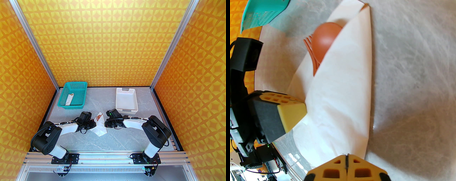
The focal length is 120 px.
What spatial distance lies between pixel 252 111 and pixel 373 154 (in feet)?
0.464

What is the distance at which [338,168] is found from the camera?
6.7 cm

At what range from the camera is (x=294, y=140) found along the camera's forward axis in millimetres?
187

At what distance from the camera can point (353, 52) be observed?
0.085m

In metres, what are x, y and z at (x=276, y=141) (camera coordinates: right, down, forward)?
(-0.194, 0.125, 0.279)

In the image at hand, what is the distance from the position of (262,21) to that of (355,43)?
339mm

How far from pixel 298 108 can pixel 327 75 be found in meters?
0.059

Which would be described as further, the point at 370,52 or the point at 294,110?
the point at 294,110

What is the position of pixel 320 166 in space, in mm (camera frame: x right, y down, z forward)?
(-16, 46, 68)

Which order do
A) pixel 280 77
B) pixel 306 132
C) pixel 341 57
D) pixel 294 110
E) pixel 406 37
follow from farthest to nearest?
pixel 280 77 > pixel 306 132 > pixel 294 110 > pixel 341 57 > pixel 406 37

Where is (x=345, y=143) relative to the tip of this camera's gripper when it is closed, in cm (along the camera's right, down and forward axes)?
(-0.2, -0.7, 1.4)

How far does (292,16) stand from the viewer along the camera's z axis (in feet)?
0.531

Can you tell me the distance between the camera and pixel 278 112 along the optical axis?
4.48 inches

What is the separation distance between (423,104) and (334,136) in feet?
0.279

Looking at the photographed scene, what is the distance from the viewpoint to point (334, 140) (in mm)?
114

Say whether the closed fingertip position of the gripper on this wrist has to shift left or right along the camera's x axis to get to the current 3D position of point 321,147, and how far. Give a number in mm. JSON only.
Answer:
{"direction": "left", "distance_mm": 31}

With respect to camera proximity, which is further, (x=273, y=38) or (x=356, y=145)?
(x=273, y=38)

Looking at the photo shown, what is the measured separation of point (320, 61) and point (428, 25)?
99 millimetres

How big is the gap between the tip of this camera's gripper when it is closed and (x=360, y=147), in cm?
1.6

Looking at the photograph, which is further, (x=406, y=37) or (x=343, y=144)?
(x=343, y=144)

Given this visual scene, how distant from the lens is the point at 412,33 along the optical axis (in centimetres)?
6.5

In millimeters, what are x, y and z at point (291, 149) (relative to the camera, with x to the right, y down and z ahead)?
(-112, 110, 214)

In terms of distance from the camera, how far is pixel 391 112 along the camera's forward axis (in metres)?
0.085

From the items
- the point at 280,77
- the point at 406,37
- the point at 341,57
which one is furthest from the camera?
the point at 280,77

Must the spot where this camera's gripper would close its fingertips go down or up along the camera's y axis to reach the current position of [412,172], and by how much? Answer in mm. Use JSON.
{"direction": "down", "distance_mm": 17}

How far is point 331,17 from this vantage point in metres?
0.107

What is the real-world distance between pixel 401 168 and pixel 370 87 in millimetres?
77
